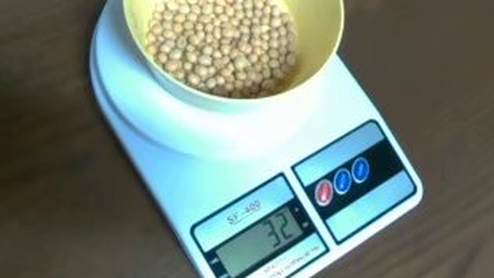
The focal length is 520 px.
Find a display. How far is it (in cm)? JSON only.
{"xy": [275, 230], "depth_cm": 30.8}
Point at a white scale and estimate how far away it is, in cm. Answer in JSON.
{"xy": [278, 187], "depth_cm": 31.3}
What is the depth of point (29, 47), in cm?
34.4
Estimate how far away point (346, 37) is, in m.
0.376
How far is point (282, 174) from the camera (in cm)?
31.5
